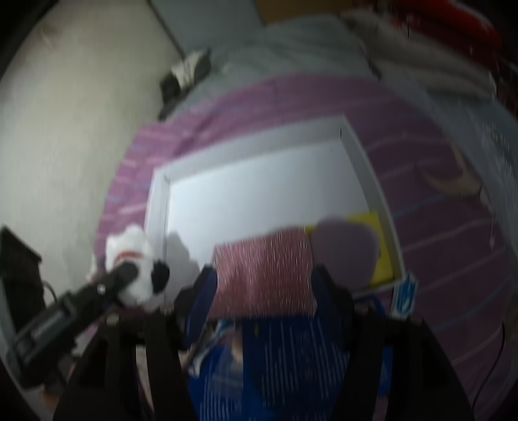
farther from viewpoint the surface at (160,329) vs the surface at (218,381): The surface at (218,381)
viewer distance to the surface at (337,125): 21 centimeters
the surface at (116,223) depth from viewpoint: 26 centimeters
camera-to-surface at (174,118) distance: 34 centimeters
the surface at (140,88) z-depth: 50 centimeters
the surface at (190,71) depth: 57 centimeters
